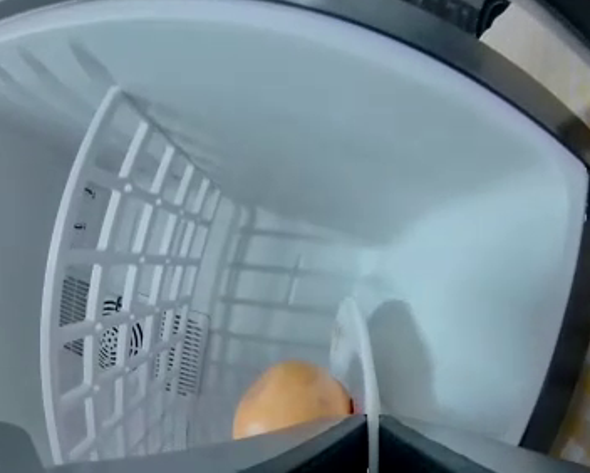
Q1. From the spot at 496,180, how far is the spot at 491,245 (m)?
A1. The distance is about 0.026 m.

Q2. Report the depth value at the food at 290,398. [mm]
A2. Around 103 mm.

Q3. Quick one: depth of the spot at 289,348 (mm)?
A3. About 248 mm.

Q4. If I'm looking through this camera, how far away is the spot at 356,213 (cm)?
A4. I'd estimate 18.5 cm.

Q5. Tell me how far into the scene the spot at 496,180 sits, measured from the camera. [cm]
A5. Its depth is about 7.8 cm.

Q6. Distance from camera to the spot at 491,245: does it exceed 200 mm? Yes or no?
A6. no

